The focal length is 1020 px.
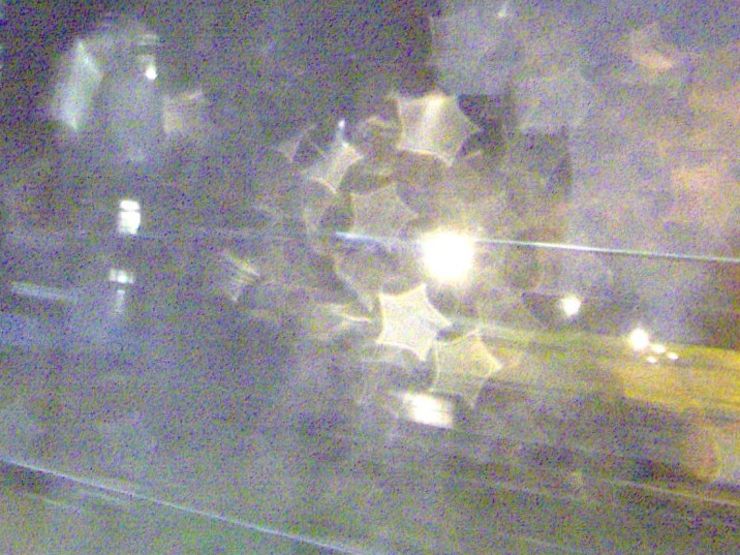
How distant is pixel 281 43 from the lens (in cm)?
222

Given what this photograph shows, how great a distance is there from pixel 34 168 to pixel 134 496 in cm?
4912

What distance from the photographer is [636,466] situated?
13984 mm

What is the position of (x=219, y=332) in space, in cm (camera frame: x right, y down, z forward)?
(-32, 11, 215)

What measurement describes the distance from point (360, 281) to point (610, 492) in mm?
4410

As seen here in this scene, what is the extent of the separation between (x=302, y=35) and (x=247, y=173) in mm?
311

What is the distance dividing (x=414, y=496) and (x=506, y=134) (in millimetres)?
5780

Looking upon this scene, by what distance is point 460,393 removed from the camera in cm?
1479

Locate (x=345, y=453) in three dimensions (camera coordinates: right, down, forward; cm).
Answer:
(-30, 202, 1241)

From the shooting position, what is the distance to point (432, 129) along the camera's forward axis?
14.0 metres

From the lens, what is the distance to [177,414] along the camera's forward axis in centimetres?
211

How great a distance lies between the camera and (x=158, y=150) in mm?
50479

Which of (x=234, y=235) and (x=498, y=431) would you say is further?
(x=498, y=431)

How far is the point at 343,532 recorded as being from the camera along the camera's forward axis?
7.35 metres

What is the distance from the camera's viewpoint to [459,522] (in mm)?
8601

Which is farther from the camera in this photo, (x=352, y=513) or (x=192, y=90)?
(x=352, y=513)

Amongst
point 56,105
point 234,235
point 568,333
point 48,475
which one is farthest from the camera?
point 56,105

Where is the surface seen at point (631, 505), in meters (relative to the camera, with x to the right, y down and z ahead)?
(2.58, 2.25, 11.14)

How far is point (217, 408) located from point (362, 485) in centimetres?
801

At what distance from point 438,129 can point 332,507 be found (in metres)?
6.67

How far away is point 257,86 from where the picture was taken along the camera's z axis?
2201 mm

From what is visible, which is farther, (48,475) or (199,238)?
(48,475)

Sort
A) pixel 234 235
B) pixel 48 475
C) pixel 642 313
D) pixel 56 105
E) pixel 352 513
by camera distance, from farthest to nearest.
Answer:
pixel 56 105 > pixel 48 475 > pixel 352 513 > pixel 642 313 > pixel 234 235
